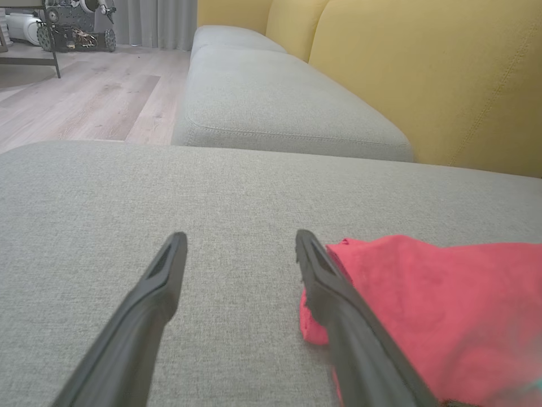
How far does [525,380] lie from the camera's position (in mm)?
146

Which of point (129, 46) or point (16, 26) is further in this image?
point (129, 46)

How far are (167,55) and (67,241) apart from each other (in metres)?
3.250

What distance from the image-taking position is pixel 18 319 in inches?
5.73

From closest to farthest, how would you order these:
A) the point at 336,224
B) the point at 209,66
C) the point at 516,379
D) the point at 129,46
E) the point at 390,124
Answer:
the point at 516,379, the point at 336,224, the point at 390,124, the point at 209,66, the point at 129,46

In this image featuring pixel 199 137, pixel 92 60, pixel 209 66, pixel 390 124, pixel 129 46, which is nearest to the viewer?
pixel 199 137

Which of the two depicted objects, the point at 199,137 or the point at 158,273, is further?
the point at 199,137

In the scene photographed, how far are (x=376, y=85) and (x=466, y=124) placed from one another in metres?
0.360

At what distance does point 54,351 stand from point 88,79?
7.261 feet

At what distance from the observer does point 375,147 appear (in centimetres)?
64.6

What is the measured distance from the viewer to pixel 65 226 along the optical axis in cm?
21.3

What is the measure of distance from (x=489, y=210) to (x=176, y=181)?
1.205ft

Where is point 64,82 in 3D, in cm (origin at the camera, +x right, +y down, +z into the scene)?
(-132.6, -78.5, 163.8)

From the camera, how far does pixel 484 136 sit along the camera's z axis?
628 mm

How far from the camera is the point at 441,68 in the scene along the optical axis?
68.8 centimetres

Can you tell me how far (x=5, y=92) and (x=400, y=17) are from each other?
1916 millimetres

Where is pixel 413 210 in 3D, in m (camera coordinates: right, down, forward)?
(0.154, 0.008, 0.317)

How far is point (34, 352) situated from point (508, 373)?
257 millimetres

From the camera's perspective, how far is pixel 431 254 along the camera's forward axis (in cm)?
20.8

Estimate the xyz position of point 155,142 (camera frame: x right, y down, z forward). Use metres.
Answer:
(-0.514, -0.275, 1.190)

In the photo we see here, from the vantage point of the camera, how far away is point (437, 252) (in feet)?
0.698

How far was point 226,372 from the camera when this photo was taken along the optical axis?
14.9 centimetres

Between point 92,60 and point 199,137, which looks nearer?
point 199,137
